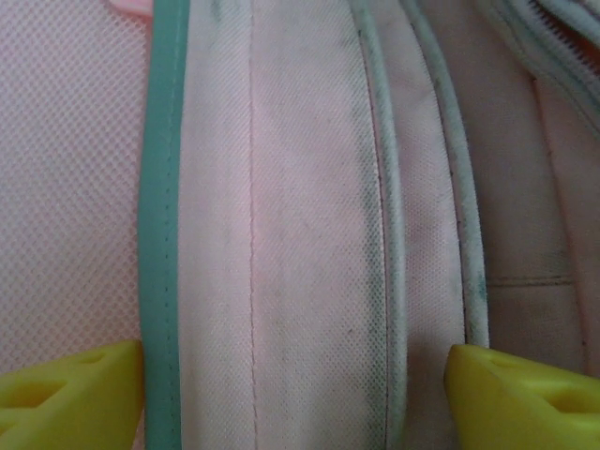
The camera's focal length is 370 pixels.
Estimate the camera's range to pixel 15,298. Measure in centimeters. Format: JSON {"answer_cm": 9.2}
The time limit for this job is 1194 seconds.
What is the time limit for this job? 1194 seconds
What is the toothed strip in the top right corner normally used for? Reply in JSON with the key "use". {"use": "fastening and unfastening an opening"}
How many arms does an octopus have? An octopus has eight arms.
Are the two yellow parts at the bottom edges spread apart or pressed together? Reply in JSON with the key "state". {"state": "spread apart"}
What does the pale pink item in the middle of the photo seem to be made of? Woven fabric
